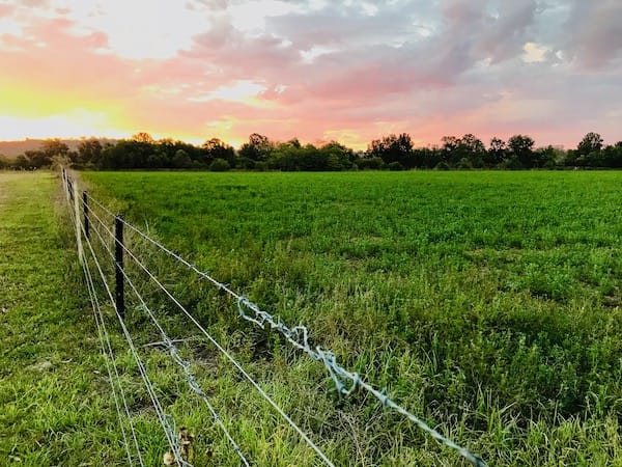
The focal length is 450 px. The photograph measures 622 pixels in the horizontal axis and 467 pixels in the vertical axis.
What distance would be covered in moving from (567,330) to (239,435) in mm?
3577

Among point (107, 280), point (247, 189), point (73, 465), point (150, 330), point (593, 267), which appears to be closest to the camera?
point (73, 465)

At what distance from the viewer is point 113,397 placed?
3947mm

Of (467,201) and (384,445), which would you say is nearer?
(384,445)

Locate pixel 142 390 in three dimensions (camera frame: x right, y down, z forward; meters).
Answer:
(-1.50, 1.40, 4.01)

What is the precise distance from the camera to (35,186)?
2686 centimetres

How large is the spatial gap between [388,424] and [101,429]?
222cm

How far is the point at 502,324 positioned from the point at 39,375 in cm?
479

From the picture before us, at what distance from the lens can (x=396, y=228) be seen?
39.4ft

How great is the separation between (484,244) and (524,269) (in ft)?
7.82

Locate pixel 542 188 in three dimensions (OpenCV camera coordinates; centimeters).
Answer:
(1402, -273, 2720)

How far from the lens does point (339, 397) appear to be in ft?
12.0

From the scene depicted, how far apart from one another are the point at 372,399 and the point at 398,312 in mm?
1658

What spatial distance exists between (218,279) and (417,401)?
3.63m

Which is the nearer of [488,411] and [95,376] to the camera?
[488,411]

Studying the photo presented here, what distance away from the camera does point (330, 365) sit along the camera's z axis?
1493 mm

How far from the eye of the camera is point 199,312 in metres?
5.48

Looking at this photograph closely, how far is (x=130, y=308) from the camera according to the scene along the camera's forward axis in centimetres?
575

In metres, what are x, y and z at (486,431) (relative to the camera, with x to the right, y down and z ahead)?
(1.29, 1.44, 3.29)

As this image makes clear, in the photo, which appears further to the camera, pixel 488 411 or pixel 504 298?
pixel 504 298

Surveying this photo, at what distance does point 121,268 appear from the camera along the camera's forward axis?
5.47 metres

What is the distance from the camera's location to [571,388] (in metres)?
3.62

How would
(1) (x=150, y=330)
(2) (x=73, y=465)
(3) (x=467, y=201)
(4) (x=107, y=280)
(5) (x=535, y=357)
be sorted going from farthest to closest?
(3) (x=467, y=201), (4) (x=107, y=280), (1) (x=150, y=330), (5) (x=535, y=357), (2) (x=73, y=465)
